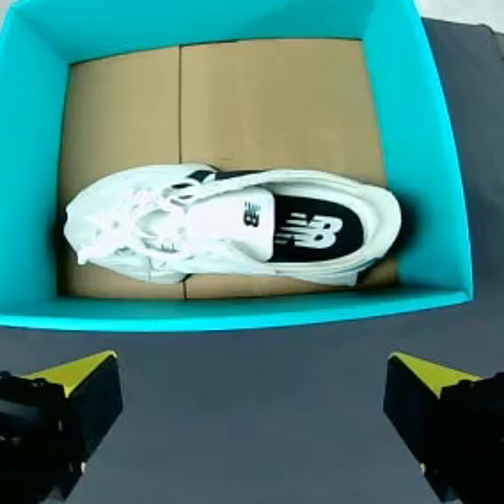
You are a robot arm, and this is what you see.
Operator: If a cursor that belongs on the shoebox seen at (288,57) sat on the shoe instead, which way would it be off, left or right? Format: JSON
Robot: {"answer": "left"}
Operator: Suppose the image were accidentally flipped horizontally. Would the shoe then show up to the right or left of the shoebox? Format: JSON
Robot: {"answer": "right"}
